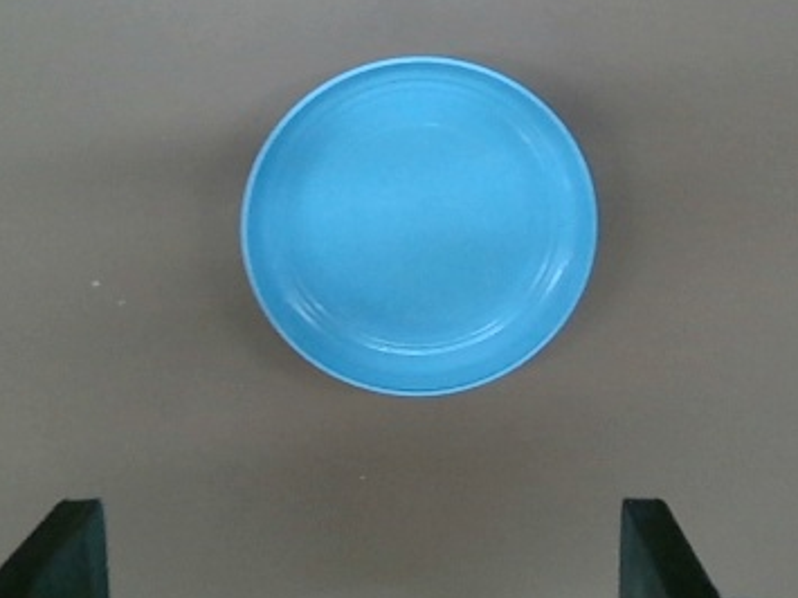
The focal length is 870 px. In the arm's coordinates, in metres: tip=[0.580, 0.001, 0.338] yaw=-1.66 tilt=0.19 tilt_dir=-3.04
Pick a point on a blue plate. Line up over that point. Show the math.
Blue plate: at (421, 214)
Going straight down, the gripper lands at: (379, 139)
Offset right in the picture ≈ 0.022 m
Offset up in the picture ≈ -0.044 m
Picture right, in the arm's axes = (cos(yaw), sin(yaw)) = (cos(-1.66), sin(-1.66)) = (-0.089, -0.996)
Picture up, in the arm's axes = (-sin(yaw), cos(yaw)) = (0.996, -0.089)
Move = offset right × picture right + offset up × picture up = 0.022 × (-0.089, -0.996) + (-0.044) × (0.996, -0.089) = (-0.046, -0.018) m
New position = tip + move = (0.580, 0.001) + (-0.046, -0.018) = (0.534, -0.017) m
Length of the move = √((-0.046)² + (-0.018)²) = 0.049 m
Already lined up (within 0.02 m)? 0.049 ≥ 0.02, so no
